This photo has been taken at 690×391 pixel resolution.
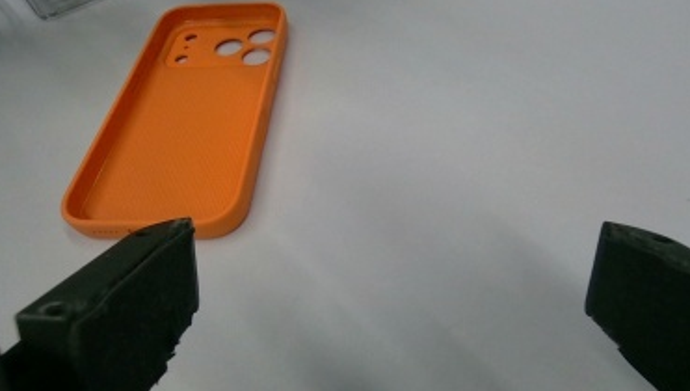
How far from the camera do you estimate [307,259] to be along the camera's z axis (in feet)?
0.499

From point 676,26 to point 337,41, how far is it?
7.35 inches

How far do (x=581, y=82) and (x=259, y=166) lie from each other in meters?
0.162

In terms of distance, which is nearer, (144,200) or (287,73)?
(144,200)

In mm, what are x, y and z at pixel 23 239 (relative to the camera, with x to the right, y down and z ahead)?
(-134, 18, 169)

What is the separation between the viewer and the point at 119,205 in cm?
17.1

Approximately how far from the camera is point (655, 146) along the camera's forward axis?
0.171 meters

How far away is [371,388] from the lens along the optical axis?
0.405 feet

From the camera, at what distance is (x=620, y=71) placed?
0.201 m

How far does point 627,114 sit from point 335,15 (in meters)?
0.170

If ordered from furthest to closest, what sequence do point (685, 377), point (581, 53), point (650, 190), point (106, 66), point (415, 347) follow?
point (106, 66), point (581, 53), point (650, 190), point (415, 347), point (685, 377)

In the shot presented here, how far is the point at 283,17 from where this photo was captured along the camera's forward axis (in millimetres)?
232

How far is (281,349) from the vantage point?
133mm

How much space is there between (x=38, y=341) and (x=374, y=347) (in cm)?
9.7

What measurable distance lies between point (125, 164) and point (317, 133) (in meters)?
0.088

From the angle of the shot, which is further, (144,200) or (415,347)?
(144,200)

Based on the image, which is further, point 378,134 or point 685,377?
point 378,134

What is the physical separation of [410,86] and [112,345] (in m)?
0.179

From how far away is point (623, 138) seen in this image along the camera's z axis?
175mm

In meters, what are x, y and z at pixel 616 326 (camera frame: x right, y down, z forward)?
(0.053, 0.026, 0.077)

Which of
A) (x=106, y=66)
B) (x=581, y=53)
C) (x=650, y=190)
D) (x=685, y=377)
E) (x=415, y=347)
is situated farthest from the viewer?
(x=106, y=66)

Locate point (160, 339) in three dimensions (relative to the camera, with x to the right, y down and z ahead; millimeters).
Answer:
(-33, 26, 72)

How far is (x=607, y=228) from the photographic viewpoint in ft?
0.257
